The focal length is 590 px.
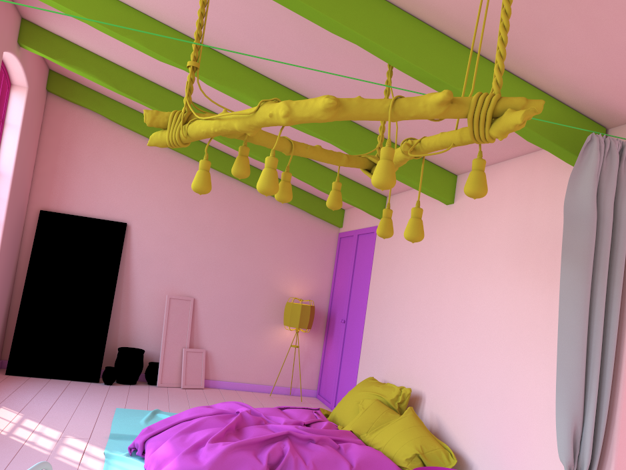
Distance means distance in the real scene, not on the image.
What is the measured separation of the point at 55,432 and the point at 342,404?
2.77 meters

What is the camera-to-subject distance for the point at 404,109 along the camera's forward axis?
2.44m

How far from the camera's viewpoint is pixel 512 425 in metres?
4.29

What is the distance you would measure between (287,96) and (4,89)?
12.6ft

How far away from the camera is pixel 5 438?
507 cm

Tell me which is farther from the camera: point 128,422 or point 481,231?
point 128,422

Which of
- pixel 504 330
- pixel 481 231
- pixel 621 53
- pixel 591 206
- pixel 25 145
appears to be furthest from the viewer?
pixel 25 145

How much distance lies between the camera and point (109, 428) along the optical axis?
5824 mm

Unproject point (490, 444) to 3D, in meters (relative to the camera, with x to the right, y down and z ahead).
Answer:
(1.37, 1.61, 4.51)

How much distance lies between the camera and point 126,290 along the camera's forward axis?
8.44 m

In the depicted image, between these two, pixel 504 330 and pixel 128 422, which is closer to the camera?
pixel 504 330

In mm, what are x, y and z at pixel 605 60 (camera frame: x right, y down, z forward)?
(1573, -937, 3194)

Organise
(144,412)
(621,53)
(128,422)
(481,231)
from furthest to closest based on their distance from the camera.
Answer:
(144,412) > (128,422) > (481,231) > (621,53)

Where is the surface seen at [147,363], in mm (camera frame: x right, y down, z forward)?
(-2376, 1845, 8465)

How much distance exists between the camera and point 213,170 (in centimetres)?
885

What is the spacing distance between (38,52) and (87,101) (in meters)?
1.75

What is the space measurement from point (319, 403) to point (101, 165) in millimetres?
4637

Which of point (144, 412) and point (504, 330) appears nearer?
point (504, 330)

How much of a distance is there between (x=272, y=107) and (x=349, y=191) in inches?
190

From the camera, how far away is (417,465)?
15.5 ft

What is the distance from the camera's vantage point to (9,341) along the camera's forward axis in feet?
26.3

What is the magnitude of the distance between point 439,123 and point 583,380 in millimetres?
2306

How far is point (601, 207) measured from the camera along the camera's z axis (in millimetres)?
3496
